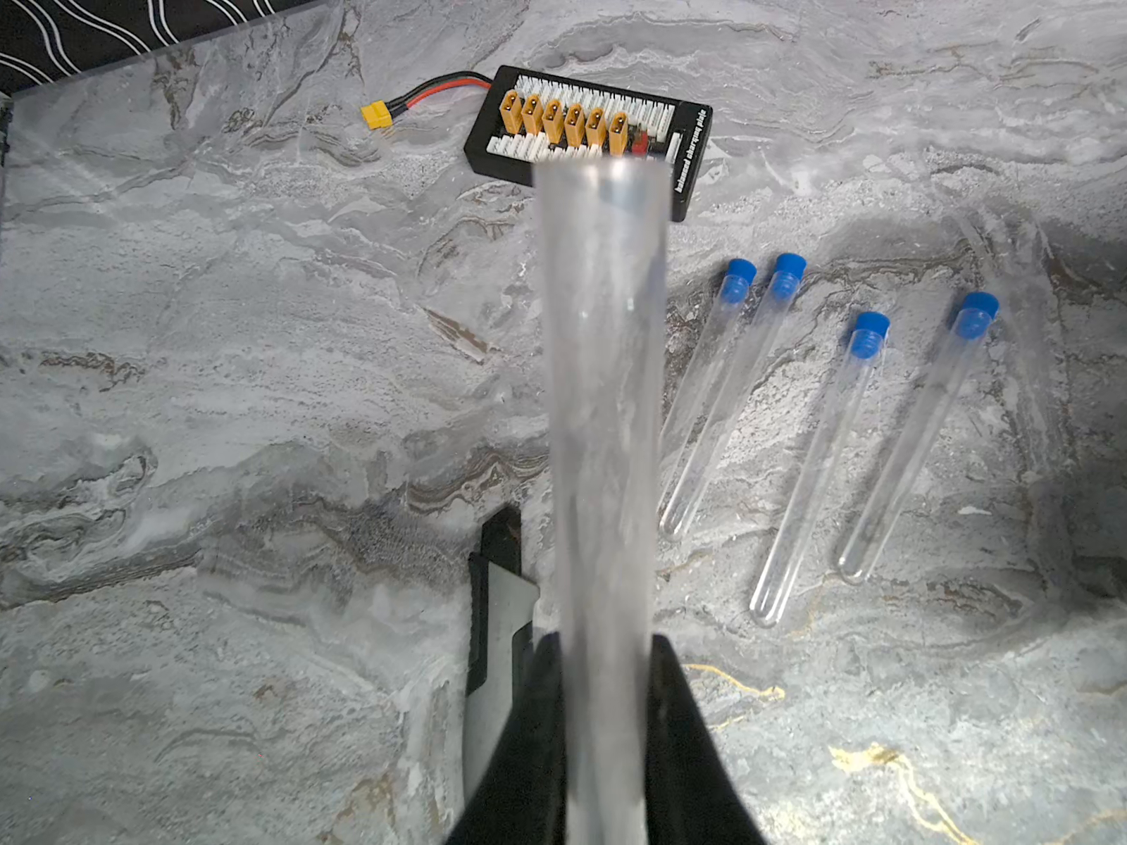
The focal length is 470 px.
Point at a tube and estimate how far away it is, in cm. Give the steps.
Position in the image: (863, 547)
Edges: (846, 580), (987, 294)
Apparent size = sqrt((987 - 846)**2 + (580 - 294)**2) = 319 px
True size ~ 15.8 cm
Distance = focal length * true size / apparent size = 470 * 15.8 / 319 = 23.3 cm
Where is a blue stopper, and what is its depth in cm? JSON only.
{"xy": [873, 324], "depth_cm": 24.9}
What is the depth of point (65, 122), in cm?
35.0
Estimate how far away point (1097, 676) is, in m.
0.208
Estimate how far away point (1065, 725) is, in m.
0.204
